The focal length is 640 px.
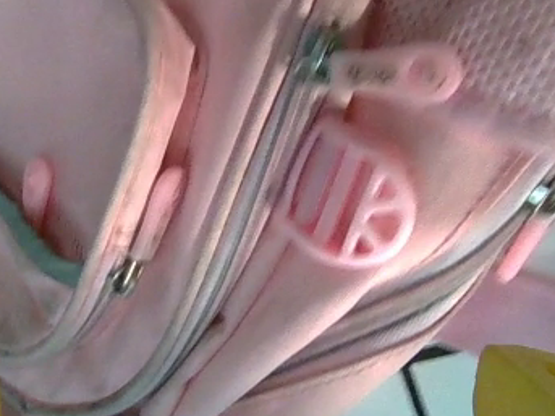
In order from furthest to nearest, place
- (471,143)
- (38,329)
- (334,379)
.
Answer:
(38,329)
(334,379)
(471,143)

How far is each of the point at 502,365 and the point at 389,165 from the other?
7.3cm

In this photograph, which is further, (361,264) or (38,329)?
(38,329)

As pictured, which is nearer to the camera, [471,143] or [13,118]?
[471,143]

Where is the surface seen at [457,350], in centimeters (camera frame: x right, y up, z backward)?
(5.1, -4.0, -19.3)

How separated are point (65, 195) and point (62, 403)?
72 millimetres

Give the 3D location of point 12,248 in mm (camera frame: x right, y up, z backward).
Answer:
(-95, -15, -222)

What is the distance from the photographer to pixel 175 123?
190 millimetres

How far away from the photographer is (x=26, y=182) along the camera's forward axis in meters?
0.216

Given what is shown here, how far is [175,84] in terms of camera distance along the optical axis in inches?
7.21

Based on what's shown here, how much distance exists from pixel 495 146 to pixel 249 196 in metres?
0.064

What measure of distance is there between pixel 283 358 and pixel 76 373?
0.079 metres

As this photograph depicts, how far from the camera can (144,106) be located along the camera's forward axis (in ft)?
0.590

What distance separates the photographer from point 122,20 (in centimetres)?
18.4

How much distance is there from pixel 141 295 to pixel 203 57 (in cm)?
7.6

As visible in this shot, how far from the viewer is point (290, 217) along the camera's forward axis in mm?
173

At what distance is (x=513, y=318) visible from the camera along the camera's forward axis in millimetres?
181

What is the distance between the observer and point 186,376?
193 millimetres

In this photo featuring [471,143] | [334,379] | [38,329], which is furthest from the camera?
[38,329]

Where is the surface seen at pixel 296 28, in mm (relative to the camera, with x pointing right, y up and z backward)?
(5, 47, -164)

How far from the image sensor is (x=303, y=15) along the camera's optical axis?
6.39 inches

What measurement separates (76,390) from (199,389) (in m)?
0.052
